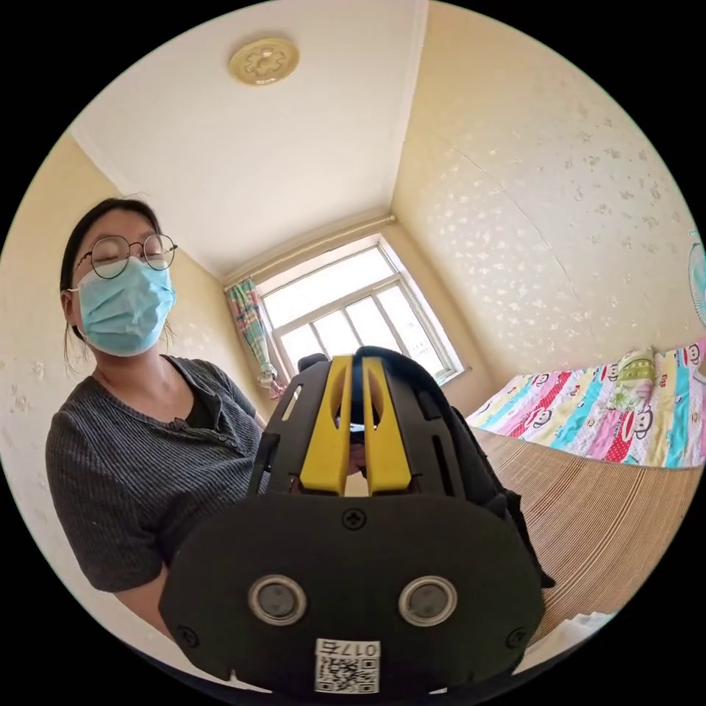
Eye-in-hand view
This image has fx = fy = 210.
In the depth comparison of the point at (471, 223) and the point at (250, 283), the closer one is the point at (471, 223).
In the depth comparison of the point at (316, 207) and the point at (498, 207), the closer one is the point at (498, 207).
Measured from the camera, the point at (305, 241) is 244 centimeters away.
